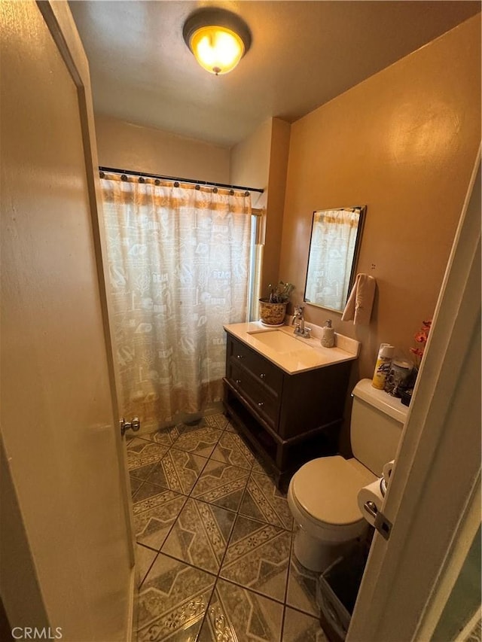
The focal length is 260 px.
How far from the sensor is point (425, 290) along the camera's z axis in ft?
4.19

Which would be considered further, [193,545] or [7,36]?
[193,545]

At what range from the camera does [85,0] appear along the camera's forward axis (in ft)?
3.33

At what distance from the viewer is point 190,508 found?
60.9 inches

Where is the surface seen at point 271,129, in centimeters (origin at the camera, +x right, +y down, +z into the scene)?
(23, -142, 191)

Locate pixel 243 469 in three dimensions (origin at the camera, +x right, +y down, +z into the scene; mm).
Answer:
(19, 1057, 1834)

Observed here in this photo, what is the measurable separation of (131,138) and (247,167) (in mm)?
965

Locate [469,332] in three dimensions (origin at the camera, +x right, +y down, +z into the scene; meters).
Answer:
(0.36, 0.02, 0.41)

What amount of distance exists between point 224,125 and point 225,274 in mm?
1147

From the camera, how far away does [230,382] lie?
2.16 m

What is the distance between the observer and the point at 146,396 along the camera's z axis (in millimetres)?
2107

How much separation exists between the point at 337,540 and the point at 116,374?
116 cm

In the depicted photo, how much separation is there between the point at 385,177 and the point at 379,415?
126cm

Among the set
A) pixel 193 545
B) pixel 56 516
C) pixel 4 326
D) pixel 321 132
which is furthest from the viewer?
pixel 321 132

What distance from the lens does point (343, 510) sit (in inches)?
44.7

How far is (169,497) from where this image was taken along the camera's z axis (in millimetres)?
1606

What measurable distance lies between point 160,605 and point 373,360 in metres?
1.58

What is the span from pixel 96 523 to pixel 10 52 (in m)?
0.89

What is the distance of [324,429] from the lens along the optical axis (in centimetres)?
172

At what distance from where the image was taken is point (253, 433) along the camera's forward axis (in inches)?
78.6

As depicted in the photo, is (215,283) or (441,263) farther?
(215,283)

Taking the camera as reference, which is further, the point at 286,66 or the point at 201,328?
the point at 201,328

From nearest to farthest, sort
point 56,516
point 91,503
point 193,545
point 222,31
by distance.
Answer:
1. point 56,516
2. point 91,503
3. point 222,31
4. point 193,545
